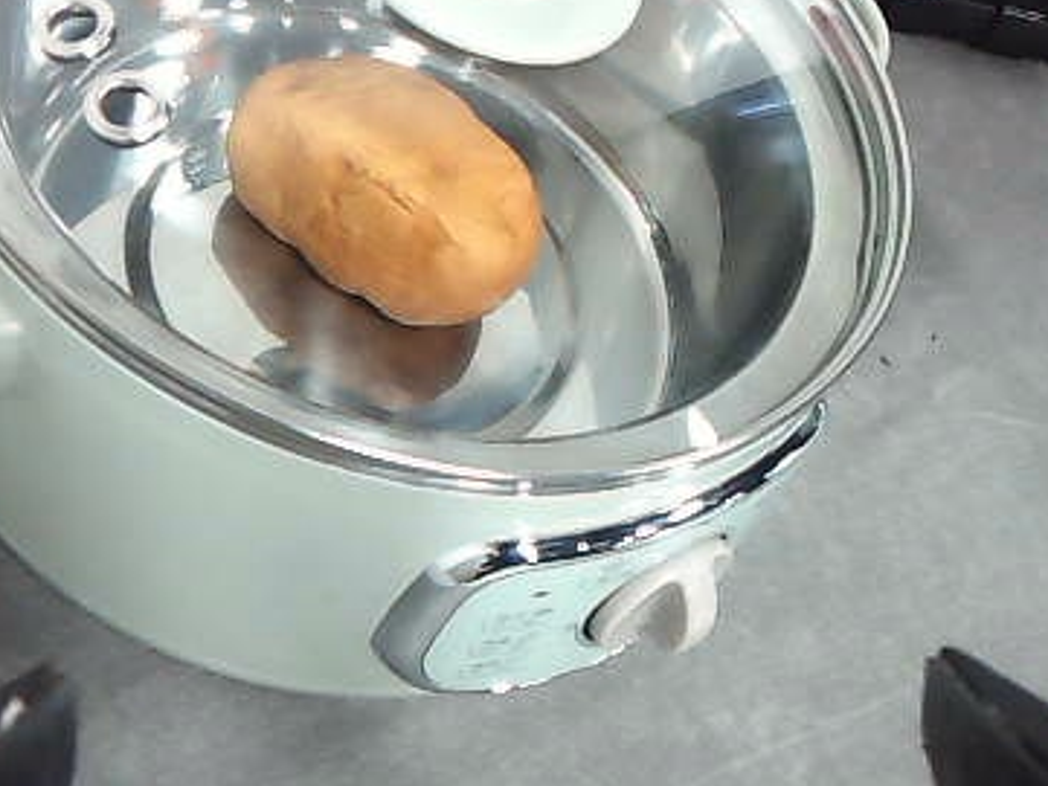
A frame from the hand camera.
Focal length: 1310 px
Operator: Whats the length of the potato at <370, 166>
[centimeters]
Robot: 9.0
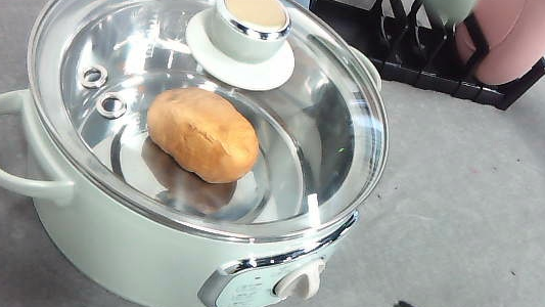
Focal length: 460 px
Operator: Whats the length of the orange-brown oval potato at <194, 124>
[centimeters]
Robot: 9.0
